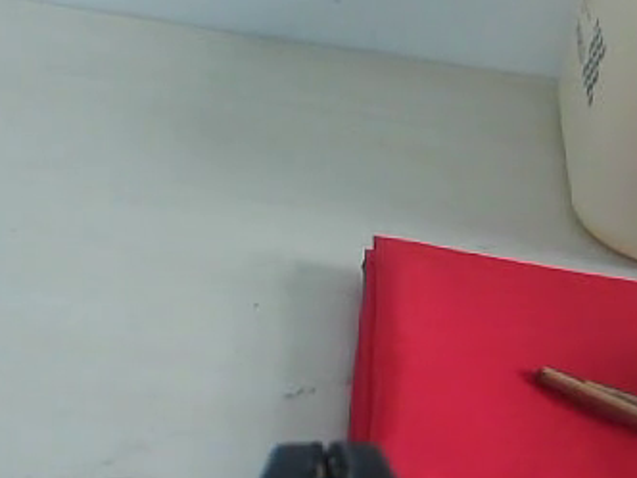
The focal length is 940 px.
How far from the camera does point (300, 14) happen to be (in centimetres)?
66.7

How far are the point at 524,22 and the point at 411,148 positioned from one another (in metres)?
0.16

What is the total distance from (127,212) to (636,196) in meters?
0.26

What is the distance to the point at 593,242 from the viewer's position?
50.6cm

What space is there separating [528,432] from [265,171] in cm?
22.5

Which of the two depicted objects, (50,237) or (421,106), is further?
(421,106)

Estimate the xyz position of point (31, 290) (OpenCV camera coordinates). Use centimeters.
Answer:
(-12.7, 2.3, 41.8)

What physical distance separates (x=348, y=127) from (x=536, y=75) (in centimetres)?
17.5

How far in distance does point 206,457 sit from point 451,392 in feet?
0.33

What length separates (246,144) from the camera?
549mm

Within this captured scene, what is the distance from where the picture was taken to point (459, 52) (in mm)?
674

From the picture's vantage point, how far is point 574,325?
0.42 meters

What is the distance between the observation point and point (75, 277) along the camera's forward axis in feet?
1.41

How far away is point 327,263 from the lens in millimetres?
462

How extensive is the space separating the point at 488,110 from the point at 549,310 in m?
0.23

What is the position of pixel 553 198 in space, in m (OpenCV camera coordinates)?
(0.134, -0.023, 0.540)

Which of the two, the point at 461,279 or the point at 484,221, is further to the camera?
the point at 484,221

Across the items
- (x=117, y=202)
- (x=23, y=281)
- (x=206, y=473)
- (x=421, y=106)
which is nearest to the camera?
(x=206, y=473)

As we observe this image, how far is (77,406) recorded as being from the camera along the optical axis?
1.196 ft

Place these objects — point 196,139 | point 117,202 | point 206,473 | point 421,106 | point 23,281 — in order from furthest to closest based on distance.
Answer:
point 421,106, point 196,139, point 117,202, point 23,281, point 206,473

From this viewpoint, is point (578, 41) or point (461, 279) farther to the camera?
point (578, 41)

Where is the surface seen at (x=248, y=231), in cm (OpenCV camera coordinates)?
(-3.5, -0.4, 47.6)

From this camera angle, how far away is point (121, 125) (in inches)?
21.58
